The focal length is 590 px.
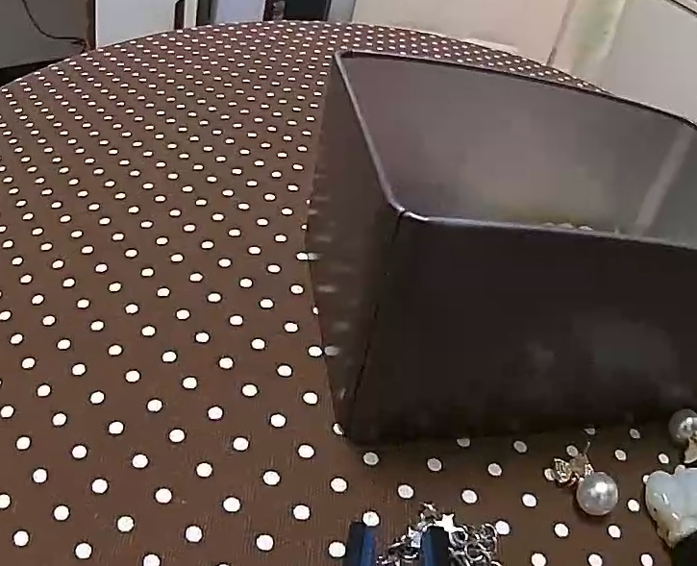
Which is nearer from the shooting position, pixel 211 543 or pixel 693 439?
pixel 211 543

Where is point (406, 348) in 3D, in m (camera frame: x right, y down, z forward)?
(0.012, 0.014, 0.126)

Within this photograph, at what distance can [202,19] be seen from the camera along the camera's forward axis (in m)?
1.485

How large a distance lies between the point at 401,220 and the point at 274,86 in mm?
242

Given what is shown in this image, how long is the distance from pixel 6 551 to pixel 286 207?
0.512ft

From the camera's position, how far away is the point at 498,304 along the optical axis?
0.398 feet

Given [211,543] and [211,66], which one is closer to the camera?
[211,543]

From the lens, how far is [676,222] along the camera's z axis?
0.692 ft

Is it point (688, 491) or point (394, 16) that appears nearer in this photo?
point (688, 491)

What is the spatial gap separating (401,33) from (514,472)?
38.8cm

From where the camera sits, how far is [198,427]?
0.144 meters

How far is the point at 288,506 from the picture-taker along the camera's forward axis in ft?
0.428

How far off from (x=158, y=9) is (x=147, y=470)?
1.509 meters

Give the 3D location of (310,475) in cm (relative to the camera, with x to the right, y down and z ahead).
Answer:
(-1.0, 4.6, 13.8)

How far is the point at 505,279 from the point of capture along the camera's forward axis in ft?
0.382

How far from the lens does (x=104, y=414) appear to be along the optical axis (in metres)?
0.142

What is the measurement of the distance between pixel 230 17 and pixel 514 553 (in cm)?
171.3

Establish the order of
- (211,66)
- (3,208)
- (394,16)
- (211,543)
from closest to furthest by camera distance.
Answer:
(211,543)
(3,208)
(211,66)
(394,16)

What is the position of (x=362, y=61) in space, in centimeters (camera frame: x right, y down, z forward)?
(0.3, -7.0, 17.5)

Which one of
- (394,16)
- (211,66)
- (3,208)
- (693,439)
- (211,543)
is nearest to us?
(211,543)

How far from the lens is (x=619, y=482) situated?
148 millimetres

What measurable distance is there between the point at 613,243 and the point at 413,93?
9.5 cm

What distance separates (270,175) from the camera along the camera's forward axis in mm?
244
